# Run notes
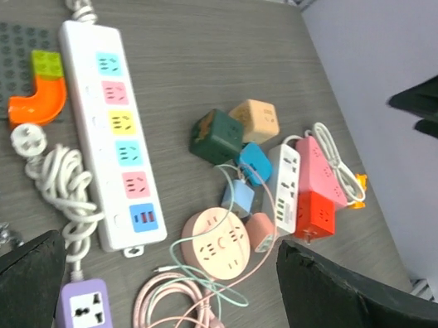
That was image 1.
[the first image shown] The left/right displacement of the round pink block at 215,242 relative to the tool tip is 5.3 cm right.
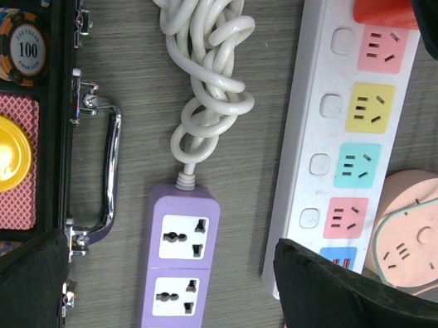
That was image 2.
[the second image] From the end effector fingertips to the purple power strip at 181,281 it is 13.0 cm.
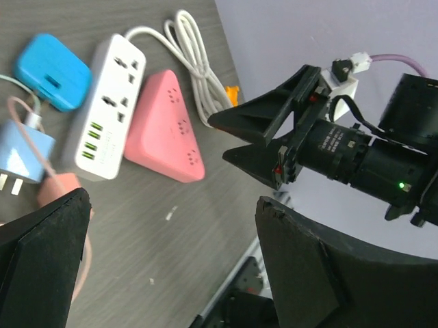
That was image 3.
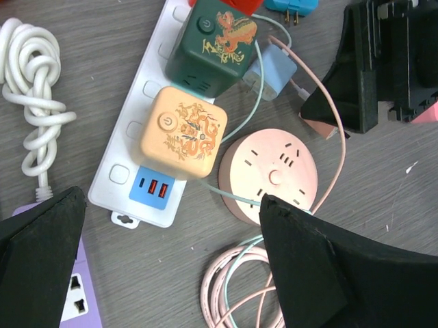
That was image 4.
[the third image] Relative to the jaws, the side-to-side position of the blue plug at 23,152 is 12.6 cm left.
